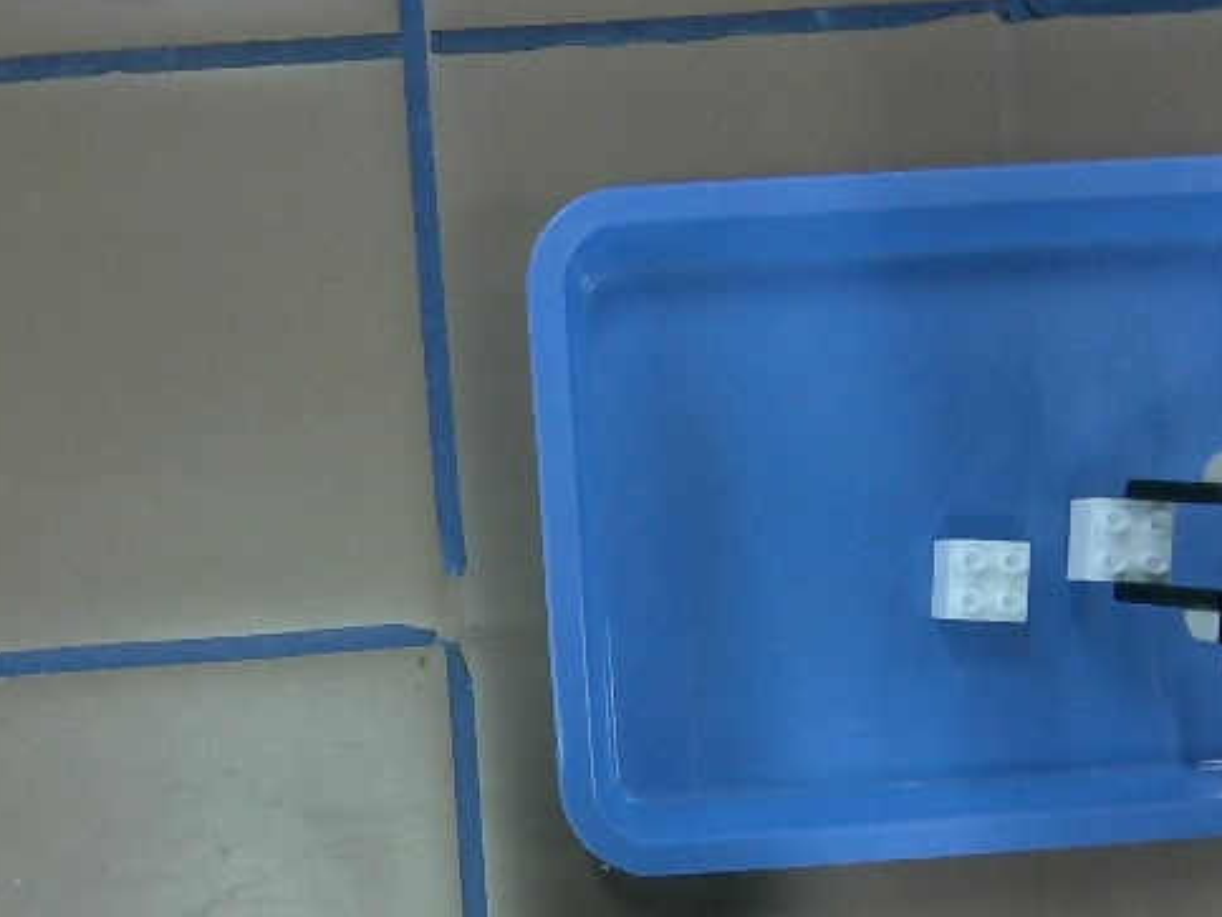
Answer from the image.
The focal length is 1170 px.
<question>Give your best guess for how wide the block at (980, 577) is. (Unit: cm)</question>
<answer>3.5 centimeters or so.</answer>
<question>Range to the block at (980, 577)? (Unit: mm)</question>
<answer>468 millimeters from the camera.</answer>
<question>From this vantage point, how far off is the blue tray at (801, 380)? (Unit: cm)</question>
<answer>The camera is 48.6 centimeters from the blue tray at (801, 380).</answer>
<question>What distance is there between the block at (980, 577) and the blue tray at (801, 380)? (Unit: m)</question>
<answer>It comes to 0.108 meters.</answer>
